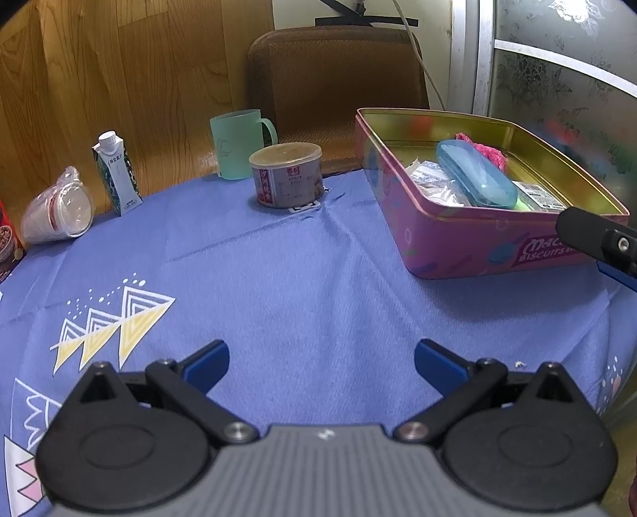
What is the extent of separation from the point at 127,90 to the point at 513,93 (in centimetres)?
77.8

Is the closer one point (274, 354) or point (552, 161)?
point (274, 354)

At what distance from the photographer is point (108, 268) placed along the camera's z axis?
276mm

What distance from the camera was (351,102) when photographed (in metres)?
0.50

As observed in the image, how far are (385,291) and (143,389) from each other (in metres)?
0.18

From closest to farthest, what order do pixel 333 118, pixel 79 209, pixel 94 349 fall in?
pixel 94 349 < pixel 79 209 < pixel 333 118

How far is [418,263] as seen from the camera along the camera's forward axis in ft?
0.78

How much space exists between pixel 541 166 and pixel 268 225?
45.5 cm

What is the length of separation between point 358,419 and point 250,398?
0.223ft

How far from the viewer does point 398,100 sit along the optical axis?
0.53m

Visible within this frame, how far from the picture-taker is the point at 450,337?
0.20m

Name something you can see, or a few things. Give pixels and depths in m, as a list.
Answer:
- lidded can [286, 175]: 0.311 m
- blue patterned tablecloth [299, 286]: 0.237 m

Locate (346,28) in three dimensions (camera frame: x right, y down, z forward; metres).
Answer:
(0.037, -0.456, 0.416)

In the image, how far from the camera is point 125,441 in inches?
1.79

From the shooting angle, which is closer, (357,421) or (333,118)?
(357,421)

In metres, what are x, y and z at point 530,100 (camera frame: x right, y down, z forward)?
(0.441, -0.368, 0.441)

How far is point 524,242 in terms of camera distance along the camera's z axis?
8.50 inches

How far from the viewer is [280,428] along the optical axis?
2.37 inches
